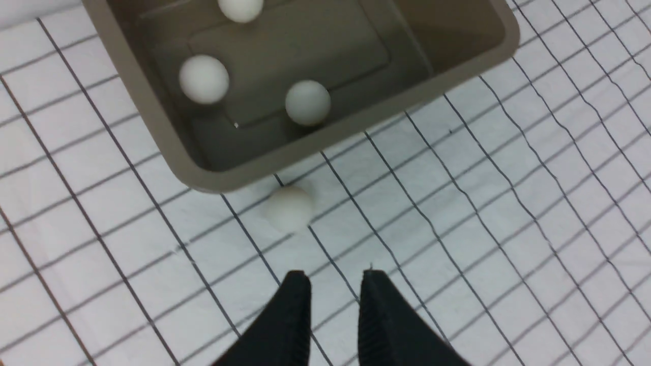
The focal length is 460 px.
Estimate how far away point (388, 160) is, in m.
0.427
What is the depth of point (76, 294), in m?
0.343
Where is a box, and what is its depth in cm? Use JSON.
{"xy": [389, 51], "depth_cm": 45.7}
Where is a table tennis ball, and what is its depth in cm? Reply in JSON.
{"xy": [308, 95], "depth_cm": 39.0}
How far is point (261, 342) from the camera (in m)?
0.082
